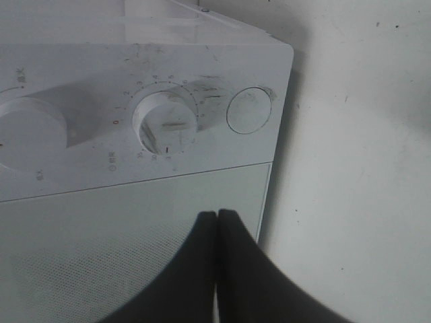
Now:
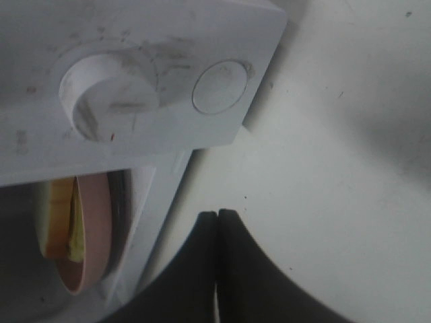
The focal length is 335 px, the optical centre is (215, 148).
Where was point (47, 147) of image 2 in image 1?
[128, 164]
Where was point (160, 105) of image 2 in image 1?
[203, 128]
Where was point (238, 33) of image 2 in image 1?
[254, 67]
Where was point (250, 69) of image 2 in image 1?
[271, 93]
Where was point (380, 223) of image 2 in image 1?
[398, 199]
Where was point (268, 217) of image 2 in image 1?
[314, 221]
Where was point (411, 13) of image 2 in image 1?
[379, 22]
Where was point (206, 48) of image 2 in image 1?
[230, 81]
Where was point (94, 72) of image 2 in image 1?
[151, 103]
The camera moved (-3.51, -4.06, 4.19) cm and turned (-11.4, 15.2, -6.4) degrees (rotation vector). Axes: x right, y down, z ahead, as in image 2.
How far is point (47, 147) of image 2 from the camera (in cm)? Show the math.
Match in image 1: (128, 164)
Lens distortion: small
With the camera's turn undone = (128, 164) rotated by (11.4, -15.2, 6.4) degrees = (24, 78)
Shift in y = 78 - 147 = -69 px
Pixels from centre = 78 - 148 = -70 px
Depth = (focal length × move down - pixels from centre × move ahead) / shift = (335 × (-4.06) - (-70) × 4.19) / (-69) = (-1360.1 - (-293.3)) / (-69) = -1066.8 / (-69) = 15.5 cm
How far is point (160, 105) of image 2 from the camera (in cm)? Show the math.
Match in image 1: (203, 128)
Lens distortion: small
With the camera's turn undone = (203, 128) rotated by (11.4, -15.2, 6.4) degrees = (115, 50)
Shift in y = 50 - 105 = -55 px
Pixels from centre = 50 - 148 = -98 px
Depth = (focal length × move down - pixels from centre × move ahead) / shift = (335 × (-4.06) - (-98) × 4.19) / (-55) = (-1360.1 - (-410.62)) / (-55) = -949.48 / (-55) = 17.3 cm
